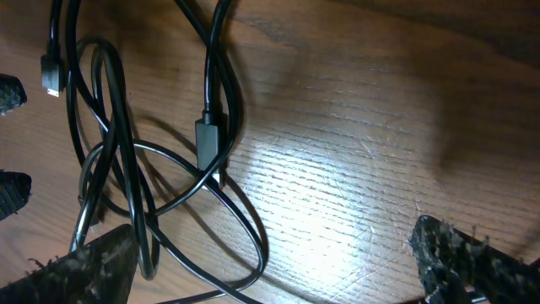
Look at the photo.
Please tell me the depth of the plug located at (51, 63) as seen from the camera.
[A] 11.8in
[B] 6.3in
[B] 6.3in
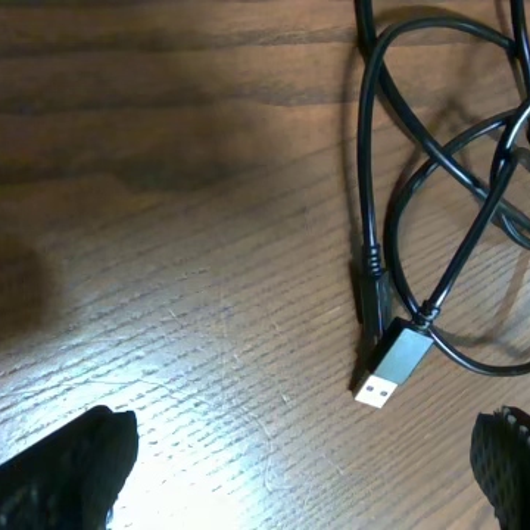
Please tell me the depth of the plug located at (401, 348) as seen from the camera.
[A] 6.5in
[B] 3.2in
[A] 6.5in
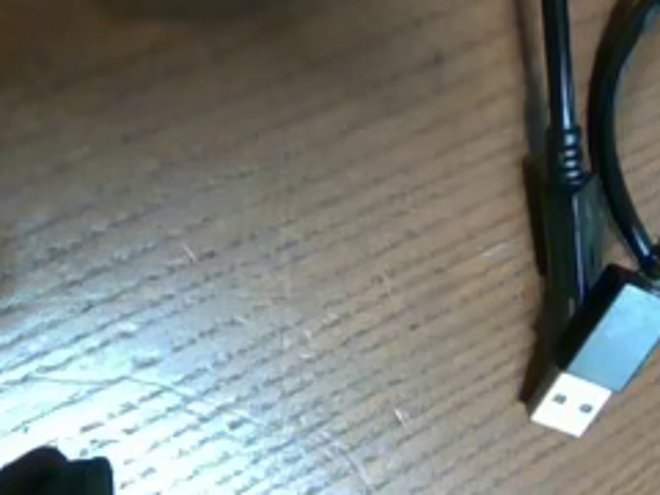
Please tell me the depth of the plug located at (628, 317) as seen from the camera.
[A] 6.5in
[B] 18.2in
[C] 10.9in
[A] 6.5in
